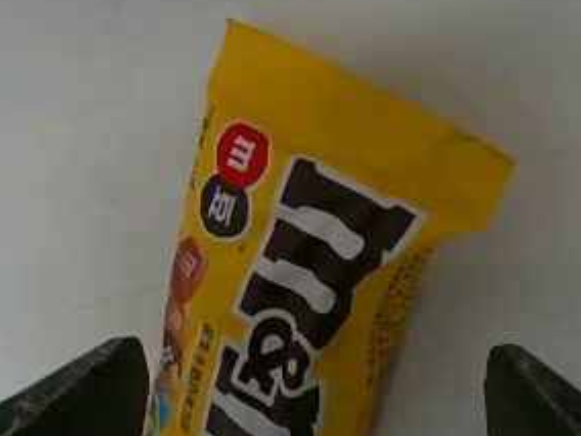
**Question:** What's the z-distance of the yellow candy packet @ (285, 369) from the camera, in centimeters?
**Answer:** 15 centimeters.

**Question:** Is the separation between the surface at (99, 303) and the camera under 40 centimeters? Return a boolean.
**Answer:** True

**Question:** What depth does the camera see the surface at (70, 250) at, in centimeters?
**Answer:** 20 centimeters.

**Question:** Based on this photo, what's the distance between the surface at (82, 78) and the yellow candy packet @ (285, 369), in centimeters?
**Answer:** 8 centimeters.

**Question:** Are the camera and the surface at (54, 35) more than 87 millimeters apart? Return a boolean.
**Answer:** True

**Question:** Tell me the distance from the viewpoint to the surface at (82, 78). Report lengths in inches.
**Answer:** 7 inches.

